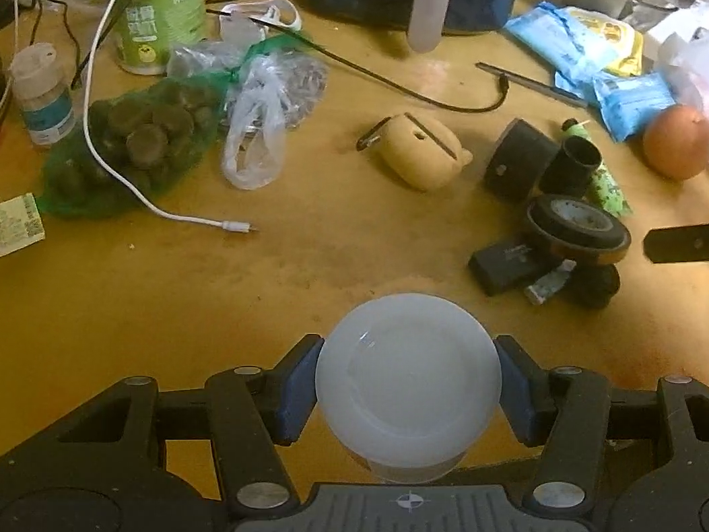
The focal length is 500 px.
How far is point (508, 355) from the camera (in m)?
0.124
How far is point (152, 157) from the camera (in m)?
0.312
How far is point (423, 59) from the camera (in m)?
0.508
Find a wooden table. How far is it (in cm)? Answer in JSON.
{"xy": [252, 295], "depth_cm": 31.1}
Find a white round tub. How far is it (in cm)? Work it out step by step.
Position in the image: (407, 373)
Edges: (345, 449), (470, 314)
Apparent size = sqrt((470 - 345)**2 + (449 - 314)**2) = 184 px
Actual size ~ 4.9 cm
Depth = focal length * actual size / apparent size = 500 * 4.9 / 184 = 13.3 cm
